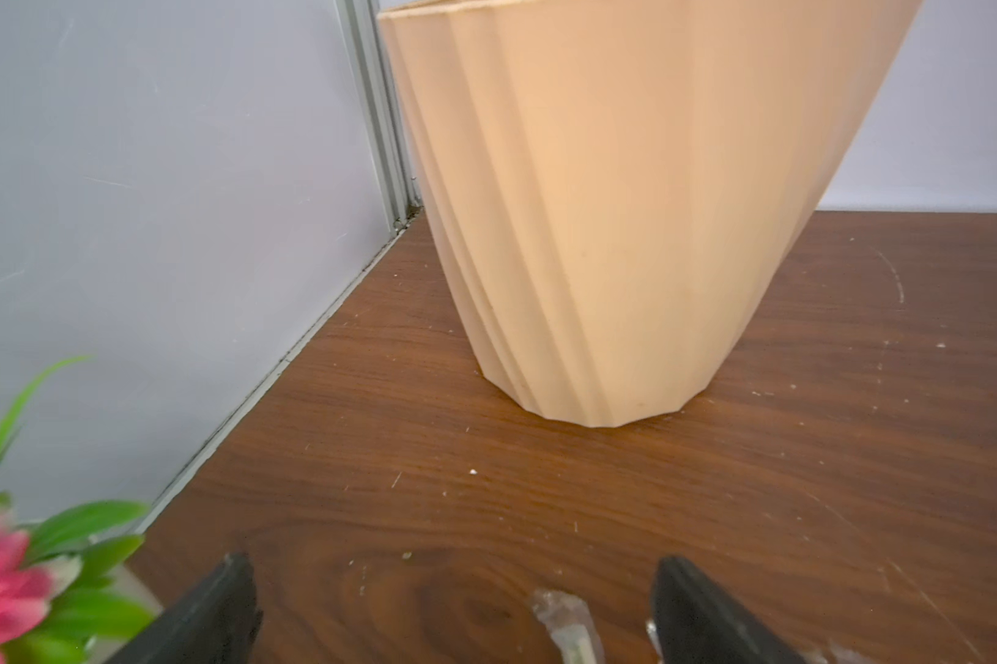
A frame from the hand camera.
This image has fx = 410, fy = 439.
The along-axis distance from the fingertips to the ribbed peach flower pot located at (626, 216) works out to 0.083 m.
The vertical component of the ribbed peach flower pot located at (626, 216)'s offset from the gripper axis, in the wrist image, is 0.055 m up.
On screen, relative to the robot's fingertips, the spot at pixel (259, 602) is lower.
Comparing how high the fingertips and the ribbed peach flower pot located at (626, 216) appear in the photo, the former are lower.
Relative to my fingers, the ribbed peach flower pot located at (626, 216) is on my right.
